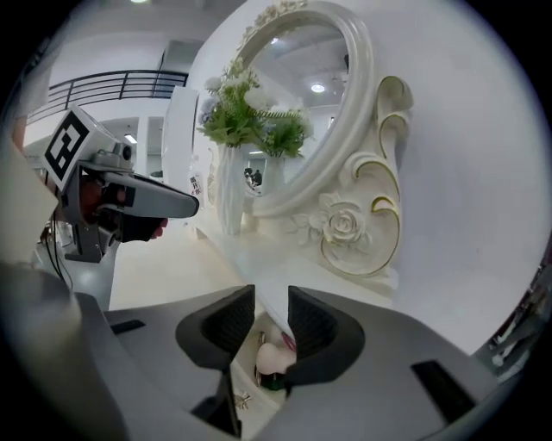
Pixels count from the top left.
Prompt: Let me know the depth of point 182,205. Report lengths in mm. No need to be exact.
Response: 126 millimetres.

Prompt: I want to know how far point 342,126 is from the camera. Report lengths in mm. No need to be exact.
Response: 148 millimetres.

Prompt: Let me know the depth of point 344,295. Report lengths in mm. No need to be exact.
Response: 175 millimetres.

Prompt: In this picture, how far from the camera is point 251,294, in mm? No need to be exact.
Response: 93 millimetres.

